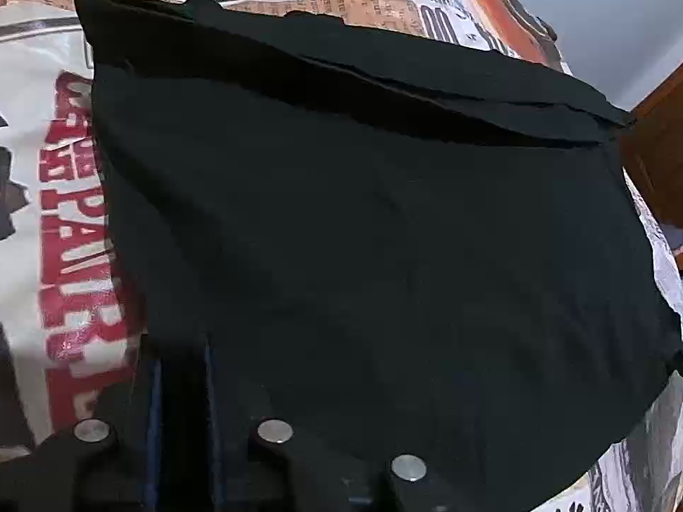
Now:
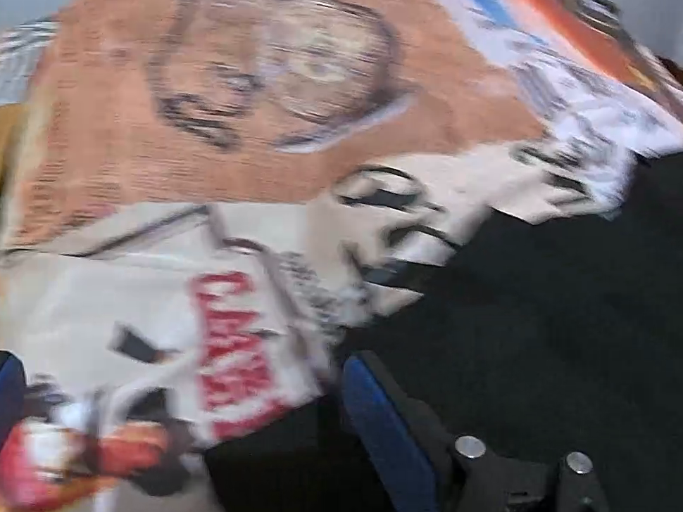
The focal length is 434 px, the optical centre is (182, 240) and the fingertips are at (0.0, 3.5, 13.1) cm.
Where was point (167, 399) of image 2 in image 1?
[2, 159]
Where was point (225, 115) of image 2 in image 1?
out of view
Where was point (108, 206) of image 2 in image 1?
out of view
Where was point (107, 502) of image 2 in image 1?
out of view
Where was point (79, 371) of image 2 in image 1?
out of view
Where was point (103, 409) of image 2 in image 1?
out of view
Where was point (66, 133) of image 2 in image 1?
out of view
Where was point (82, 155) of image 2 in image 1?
out of view
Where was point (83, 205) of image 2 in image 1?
out of view
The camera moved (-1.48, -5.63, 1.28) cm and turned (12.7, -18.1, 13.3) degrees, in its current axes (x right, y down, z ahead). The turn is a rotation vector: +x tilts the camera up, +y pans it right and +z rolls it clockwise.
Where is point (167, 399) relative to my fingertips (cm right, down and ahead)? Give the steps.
Same point in image 1: (2, 159)
Lens distortion: too large to triangulate
Depth ≈ 19.8 cm
Right of the camera ≈ -0.7 cm
Down from the camera ≈ 7.6 cm
Offset = (right, down, depth) - fingertips = (-0.7, 7.6, 19.8) - (0.0, 3.5, 13.1) = (-0.7, 4.1, 6.7) cm
Between the fingers? no
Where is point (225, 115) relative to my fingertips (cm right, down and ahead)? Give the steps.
Same point in image 1: out of view, so can't triangulate
Depth ≈ 32.5 cm
Right of the camera ≈ 3.3 cm
Down from the camera ≈ -9.7 cm
Offset = (right, down, depth) - fingertips = (3.3, -9.7, 32.5) - (0.0, 3.5, 13.1) = (3.3, -13.2, 19.4) cm
Between the fingers? no
